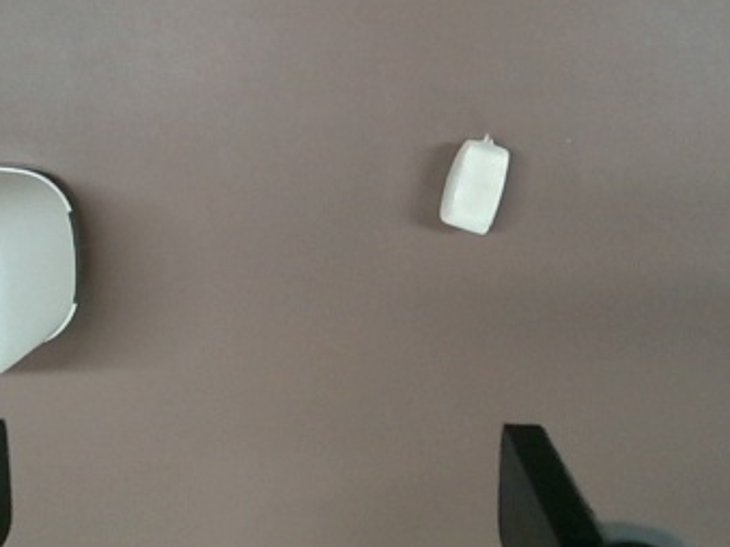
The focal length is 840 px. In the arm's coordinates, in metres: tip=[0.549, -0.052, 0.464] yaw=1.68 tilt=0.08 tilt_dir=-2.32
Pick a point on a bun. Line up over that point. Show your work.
Bun: pixel (476, 188)
Going straight down, the gripper lands at: (328, 224)
Offset right in the image ~ 0.107 m
Offset up in the image ~ 0.028 m
Image right, in the arm's axes = (cos(yaw), sin(yaw)) = (cos(1.68), sin(1.68)) = (-0.109, 0.994)
Image up, in the arm's axes = (-sin(yaw), cos(yaw)) = (-0.994, -0.109)
Move = offset right * image right + offset up * image up = 0.107 * (-0.109, 0.994) + 0.028 * (-0.994, -0.109) = (-0.039, 0.103) m
Goal = tip + move = (0.549, -0.052) + (-0.039, 0.103) = (0.510, 0.051) m
Length of the move = sqrt((-0.039)**2 + 0.103**2) = 0.110 m
Lined up before the move (within 0.02 m)? 0.110 >= 0.02, so no
